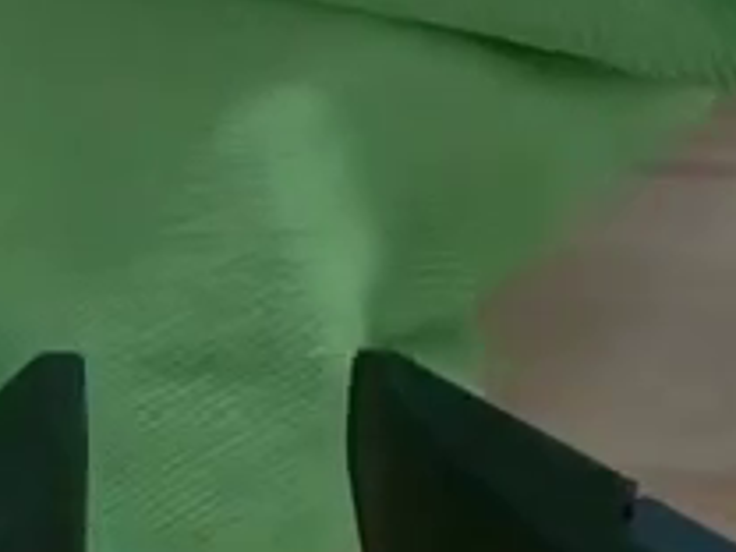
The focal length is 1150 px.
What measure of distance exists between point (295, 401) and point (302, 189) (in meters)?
0.029

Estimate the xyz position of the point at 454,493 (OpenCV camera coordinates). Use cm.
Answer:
(0.6, 1.5, 8.4)

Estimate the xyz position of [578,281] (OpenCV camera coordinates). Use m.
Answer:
(0.034, 0.001, 0.205)

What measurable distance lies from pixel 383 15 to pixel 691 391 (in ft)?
0.316

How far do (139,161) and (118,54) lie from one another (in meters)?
0.015

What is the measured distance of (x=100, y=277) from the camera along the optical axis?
160 millimetres

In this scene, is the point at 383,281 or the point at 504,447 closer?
the point at 504,447

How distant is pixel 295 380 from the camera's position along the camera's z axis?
0.155 m

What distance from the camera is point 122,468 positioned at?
0.545ft

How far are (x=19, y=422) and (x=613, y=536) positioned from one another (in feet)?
0.137

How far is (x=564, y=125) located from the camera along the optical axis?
6.39 inches

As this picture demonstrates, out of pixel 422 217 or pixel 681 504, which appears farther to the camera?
pixel 681 504

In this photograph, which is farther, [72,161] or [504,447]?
[72,161]

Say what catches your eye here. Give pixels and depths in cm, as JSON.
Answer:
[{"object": "green towel", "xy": [316, 26], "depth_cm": 14.4}]

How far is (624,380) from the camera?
8.16 inches

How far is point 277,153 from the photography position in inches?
5.81

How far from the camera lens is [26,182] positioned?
6.27 inches

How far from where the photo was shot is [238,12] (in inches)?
5.65
